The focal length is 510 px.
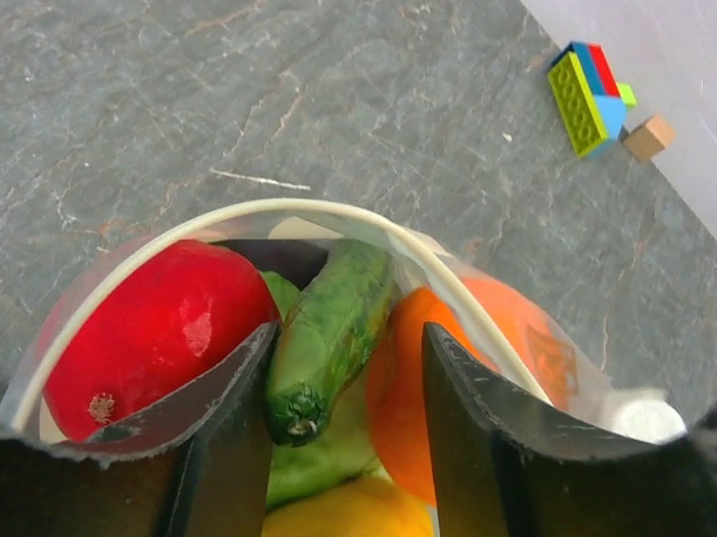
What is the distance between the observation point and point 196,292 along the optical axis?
13.8 centimetres

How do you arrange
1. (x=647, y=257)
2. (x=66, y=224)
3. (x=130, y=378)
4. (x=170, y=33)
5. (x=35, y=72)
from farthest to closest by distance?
(x=647, y=257), (x=170, y=33), (x=35, y=72), (x=66, y=224), (x=130, y=378)

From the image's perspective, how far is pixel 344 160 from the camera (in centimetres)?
38.6

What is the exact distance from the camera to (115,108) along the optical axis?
33.7cm

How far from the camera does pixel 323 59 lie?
0.415 m

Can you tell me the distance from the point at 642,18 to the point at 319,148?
1.200 feet

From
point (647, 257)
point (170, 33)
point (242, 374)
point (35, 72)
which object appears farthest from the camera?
point (647, 257)

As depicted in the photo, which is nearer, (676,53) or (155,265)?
(155,265)

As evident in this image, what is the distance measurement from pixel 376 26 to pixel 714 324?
1.347 feet

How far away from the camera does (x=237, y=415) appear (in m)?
0.094

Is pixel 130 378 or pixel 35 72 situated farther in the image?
pixel 35 72

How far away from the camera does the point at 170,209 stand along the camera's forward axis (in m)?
0.325

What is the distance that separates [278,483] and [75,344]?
71 mm

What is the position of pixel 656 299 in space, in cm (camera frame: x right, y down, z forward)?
(26.4, 2.8, 44.7)

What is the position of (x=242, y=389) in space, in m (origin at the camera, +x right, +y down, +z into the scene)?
(-0.023, 0.024, 0.098)

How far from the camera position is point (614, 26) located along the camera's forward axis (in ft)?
1.704

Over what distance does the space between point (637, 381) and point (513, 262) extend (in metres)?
0.140

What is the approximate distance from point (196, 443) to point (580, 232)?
436 millimetres

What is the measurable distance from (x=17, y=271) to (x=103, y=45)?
17.2 cm

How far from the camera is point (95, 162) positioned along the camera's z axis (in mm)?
319

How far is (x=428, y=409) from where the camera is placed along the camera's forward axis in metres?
0.136

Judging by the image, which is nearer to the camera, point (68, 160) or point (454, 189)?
point (68, 160)

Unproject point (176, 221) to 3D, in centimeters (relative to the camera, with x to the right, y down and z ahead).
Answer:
(-11.6, -3.0, 32.4)
